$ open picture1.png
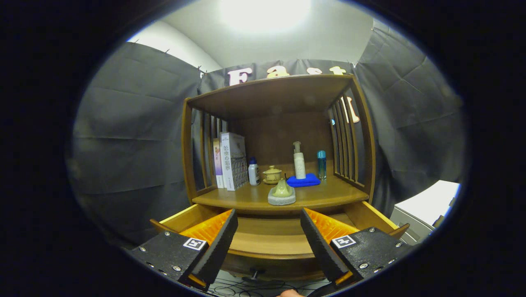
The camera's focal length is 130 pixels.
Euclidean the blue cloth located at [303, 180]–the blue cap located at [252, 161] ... 9 inches
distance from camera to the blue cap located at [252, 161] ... 22 inches
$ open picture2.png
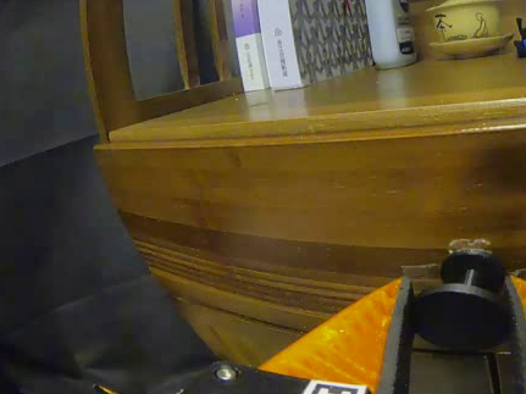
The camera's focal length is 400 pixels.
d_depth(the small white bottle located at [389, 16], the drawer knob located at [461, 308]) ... 8 inches
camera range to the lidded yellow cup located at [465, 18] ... 11 inches
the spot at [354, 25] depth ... 15 inches
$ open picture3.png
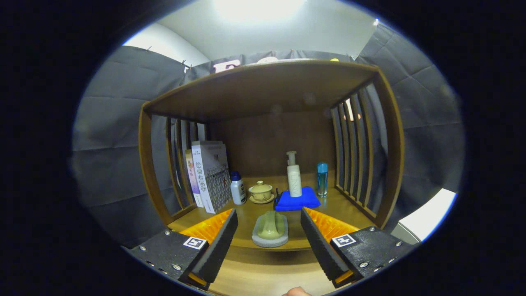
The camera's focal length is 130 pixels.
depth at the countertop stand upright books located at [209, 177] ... 15 inches
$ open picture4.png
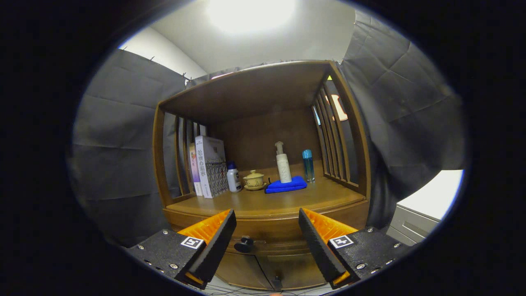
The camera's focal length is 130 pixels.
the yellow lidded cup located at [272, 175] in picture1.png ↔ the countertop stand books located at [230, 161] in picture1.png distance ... 7 inches
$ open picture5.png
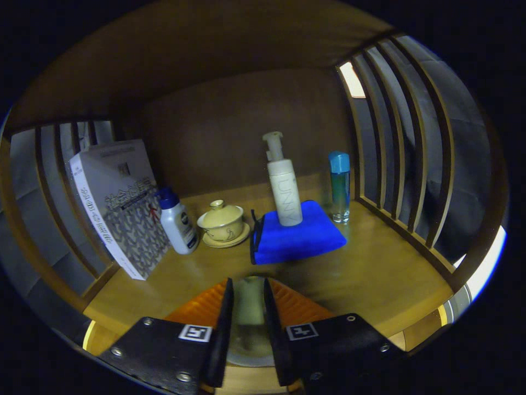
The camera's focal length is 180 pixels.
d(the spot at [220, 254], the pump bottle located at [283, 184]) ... 7 inches
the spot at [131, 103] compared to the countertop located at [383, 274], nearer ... The countertop located at [383, 274]
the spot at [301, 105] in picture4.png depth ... 22 inches
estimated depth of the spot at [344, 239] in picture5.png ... 9 inches
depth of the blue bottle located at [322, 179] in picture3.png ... 16 inches
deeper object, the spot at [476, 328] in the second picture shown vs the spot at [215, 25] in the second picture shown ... The spot at [215, 25] in the second picture shown
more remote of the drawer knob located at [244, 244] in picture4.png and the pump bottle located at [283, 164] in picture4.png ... The pump bottle
